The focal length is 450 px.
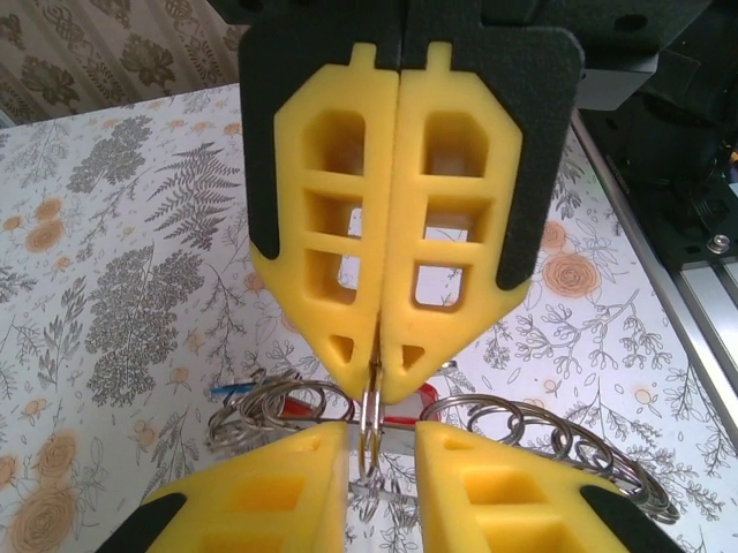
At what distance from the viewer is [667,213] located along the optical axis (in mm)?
340

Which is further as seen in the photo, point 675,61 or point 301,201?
point 675,61

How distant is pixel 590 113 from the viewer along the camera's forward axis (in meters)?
0.413

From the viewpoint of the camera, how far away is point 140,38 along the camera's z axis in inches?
22.07

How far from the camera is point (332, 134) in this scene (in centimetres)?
8.2

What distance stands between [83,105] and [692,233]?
74.4 cm

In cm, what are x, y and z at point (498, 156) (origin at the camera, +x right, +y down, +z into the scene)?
(2.0, -1.9, 7.1)

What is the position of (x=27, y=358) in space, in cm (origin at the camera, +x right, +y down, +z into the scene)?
(-28.8, 6.8, 37.0)

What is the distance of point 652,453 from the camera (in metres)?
0.259

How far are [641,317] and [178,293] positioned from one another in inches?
14.21

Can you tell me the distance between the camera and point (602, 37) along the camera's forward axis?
92mm

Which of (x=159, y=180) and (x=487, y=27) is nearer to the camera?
(x=487, y=27)

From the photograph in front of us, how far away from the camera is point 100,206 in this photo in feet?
1.529

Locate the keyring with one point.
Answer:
(554, 444)

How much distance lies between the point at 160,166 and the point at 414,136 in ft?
1.607

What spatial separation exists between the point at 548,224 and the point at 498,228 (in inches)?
12.33

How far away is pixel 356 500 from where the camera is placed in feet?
0.888

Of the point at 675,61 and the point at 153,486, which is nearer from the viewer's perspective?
the point at 675,61
